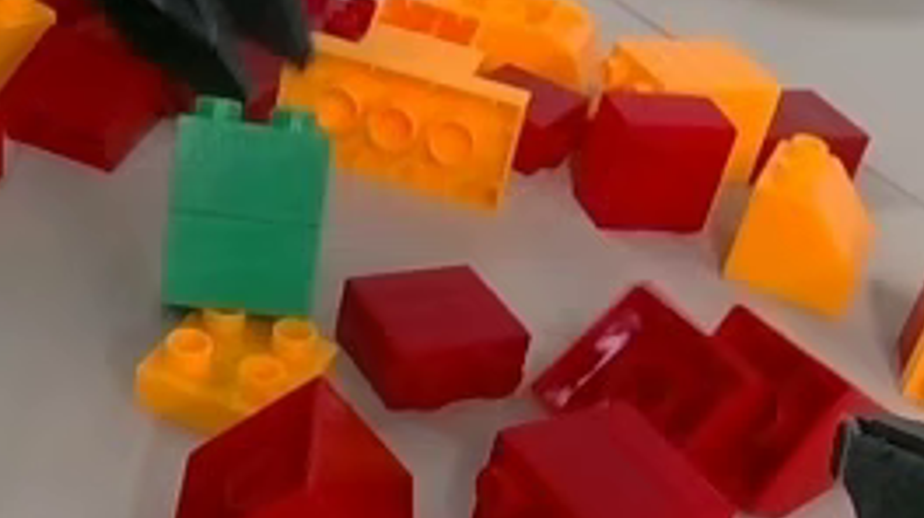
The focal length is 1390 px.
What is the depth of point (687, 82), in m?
0.371
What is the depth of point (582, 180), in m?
0.366
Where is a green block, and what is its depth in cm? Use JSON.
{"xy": [264, 173], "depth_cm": 27.6}
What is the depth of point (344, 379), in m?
0.290
